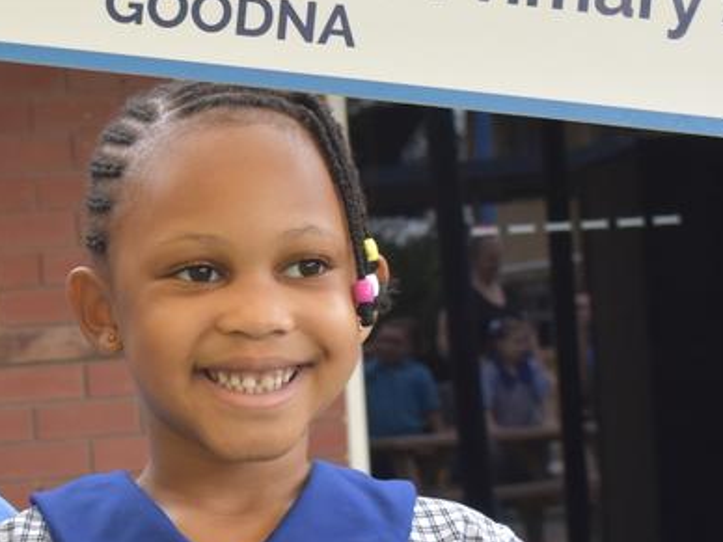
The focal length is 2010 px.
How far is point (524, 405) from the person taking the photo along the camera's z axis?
18.2 feet

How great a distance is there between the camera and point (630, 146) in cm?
551

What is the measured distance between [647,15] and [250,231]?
0.31 m

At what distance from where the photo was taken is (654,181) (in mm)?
5527

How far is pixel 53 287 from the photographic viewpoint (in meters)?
4.31

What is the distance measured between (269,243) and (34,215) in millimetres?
3098

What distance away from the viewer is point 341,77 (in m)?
1.39

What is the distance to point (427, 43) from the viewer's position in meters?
1.40

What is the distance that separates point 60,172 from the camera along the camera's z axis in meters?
4.45

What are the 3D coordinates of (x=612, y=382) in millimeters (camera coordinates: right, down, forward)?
(675, 306, 5600)

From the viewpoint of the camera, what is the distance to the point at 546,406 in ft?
18.3

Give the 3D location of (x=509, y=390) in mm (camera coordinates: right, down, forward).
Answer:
(396, 324, 5536)

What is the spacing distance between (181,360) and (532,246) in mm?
4112

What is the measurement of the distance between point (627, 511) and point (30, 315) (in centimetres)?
200

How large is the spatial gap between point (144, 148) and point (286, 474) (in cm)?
26

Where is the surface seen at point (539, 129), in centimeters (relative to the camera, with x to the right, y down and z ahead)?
(46, -37, 540)

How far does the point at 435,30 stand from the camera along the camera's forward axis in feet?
4.60

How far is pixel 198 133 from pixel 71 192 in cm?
297
